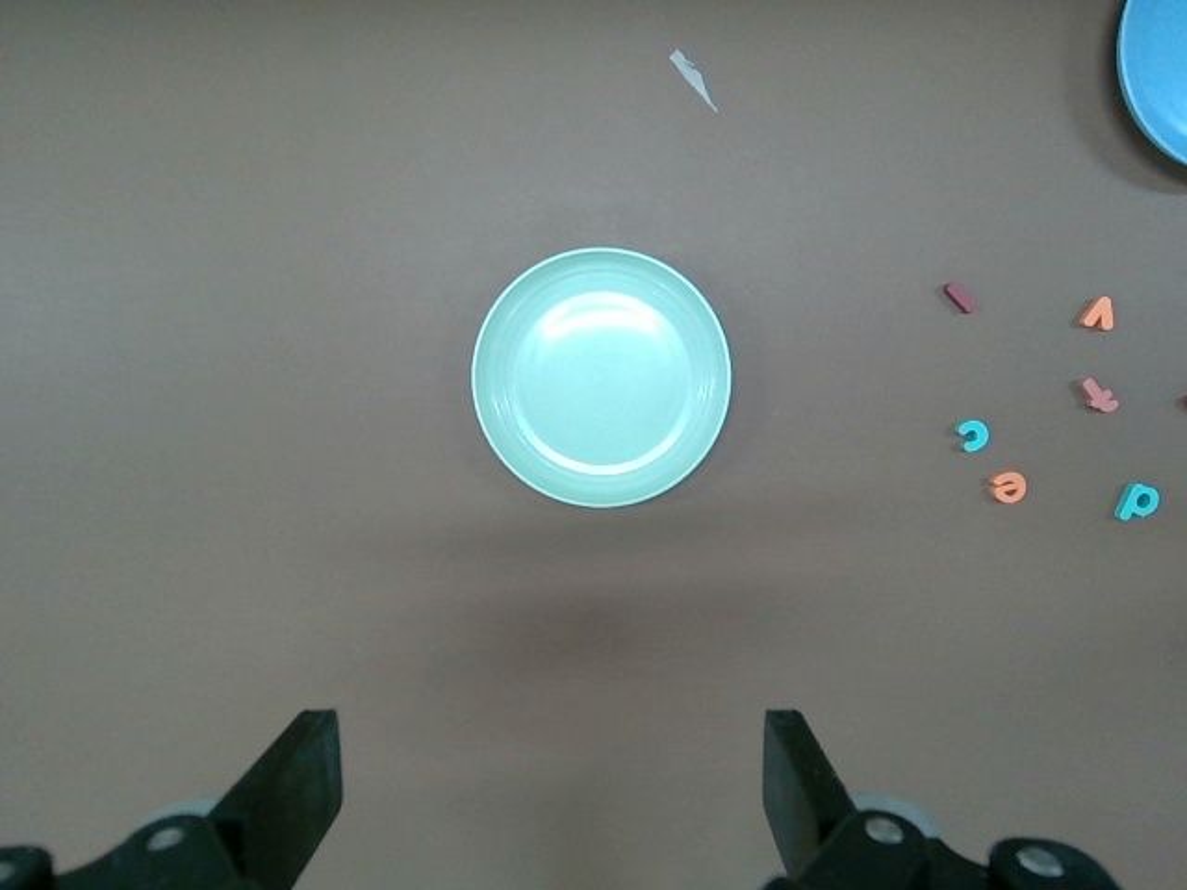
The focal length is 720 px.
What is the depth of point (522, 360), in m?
0.562
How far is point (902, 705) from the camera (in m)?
0.595
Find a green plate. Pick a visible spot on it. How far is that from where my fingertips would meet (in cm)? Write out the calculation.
Where the fingertips would meet: pixel (554, 724), depth ≈ 16.4 cm
Green plate: pixel (599, 379), depth ≈ 56.5 cm
Ahead = object depth - fingertip depth = 56.5 - 16.4 = 40.1 cm
Right of the fingertips ≈ 1.1 cm
Down from the fingertips ≈ -12.0 cm
Total distance = √(ahead² + right² + down²) = √(40.1² + 1.1² + (-12.0)²) = 41.9 cm
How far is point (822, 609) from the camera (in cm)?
58.8
